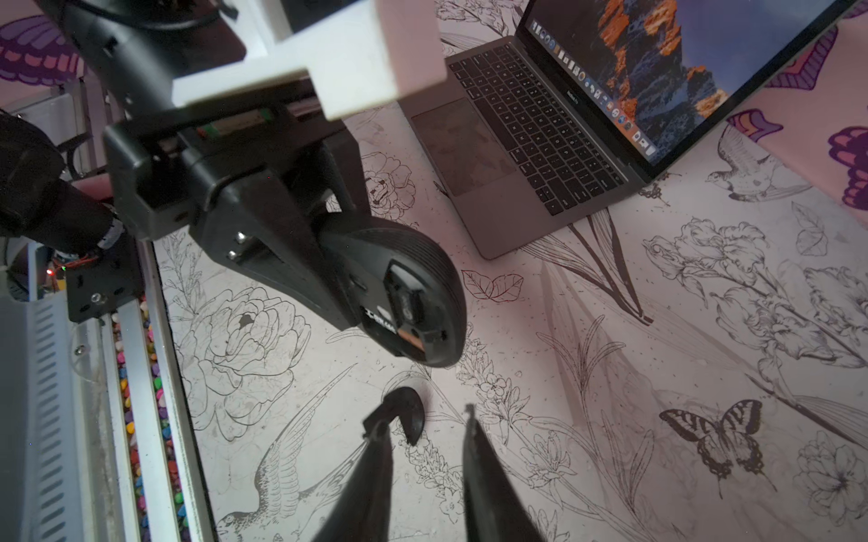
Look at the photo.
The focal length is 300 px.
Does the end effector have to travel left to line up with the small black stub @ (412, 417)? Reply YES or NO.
YES
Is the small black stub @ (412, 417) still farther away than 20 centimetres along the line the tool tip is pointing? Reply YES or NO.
NO
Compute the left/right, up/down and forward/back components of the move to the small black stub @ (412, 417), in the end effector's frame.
left by 1.5 centimetres; down by 15.0 centimetres; forward by 12.7 centimetres
